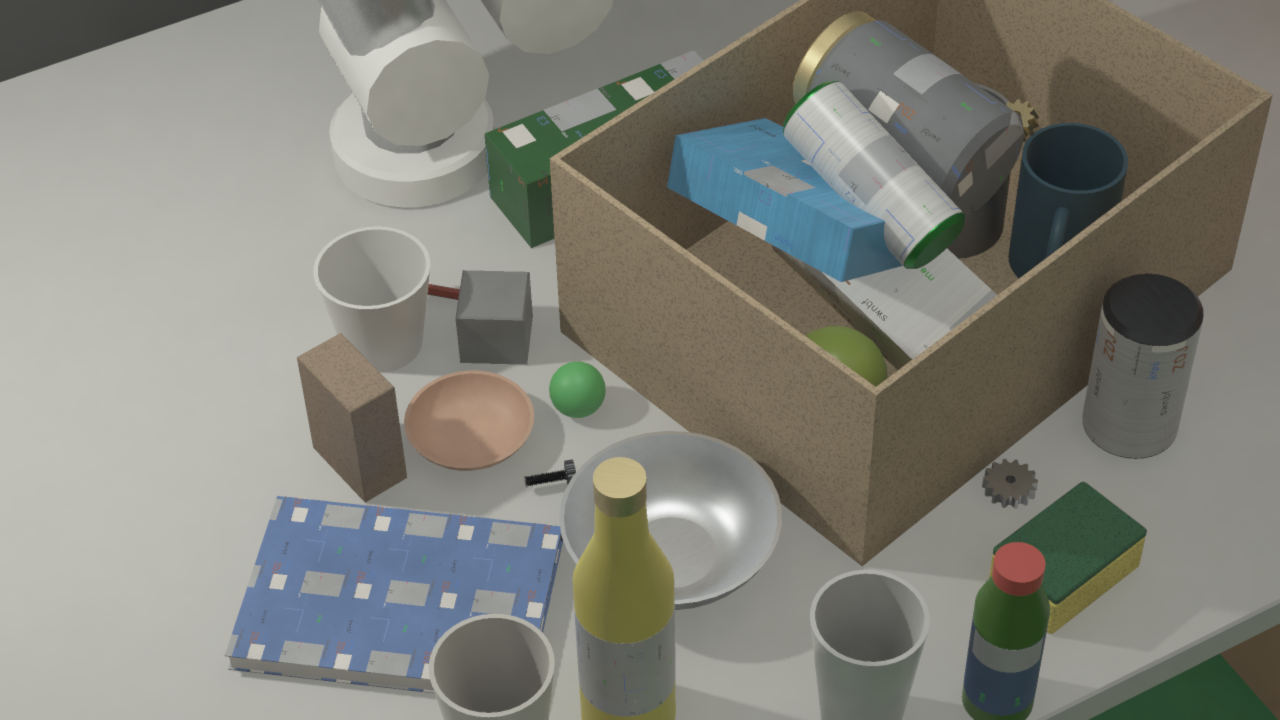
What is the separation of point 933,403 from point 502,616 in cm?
31.2

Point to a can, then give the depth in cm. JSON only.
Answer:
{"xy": [1141, 365], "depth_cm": 155.5}

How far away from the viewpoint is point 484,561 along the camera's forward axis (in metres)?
1.56

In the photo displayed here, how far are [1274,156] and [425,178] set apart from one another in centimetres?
65.7

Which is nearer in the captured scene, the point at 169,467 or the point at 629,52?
the point at 169,467

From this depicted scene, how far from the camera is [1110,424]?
5.273ft

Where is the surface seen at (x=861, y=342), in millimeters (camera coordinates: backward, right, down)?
(-1608, 151, -12)

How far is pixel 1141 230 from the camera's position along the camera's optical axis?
62.74 inches

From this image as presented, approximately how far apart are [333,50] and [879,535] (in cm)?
56.3

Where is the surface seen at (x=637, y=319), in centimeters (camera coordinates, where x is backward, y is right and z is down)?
(-162.2, -0.2, -2.8)

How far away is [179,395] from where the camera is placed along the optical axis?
1684mm

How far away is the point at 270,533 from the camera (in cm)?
157.7

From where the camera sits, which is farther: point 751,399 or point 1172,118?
point 1172,118

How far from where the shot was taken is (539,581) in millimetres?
1545

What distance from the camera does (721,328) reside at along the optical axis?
1.54m

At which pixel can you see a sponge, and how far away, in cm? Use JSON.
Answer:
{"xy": [1081, 550], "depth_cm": 152.5}

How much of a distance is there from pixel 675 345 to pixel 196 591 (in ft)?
1.18

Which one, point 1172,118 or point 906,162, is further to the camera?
point 1172,118

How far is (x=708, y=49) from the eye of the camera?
1.93 m
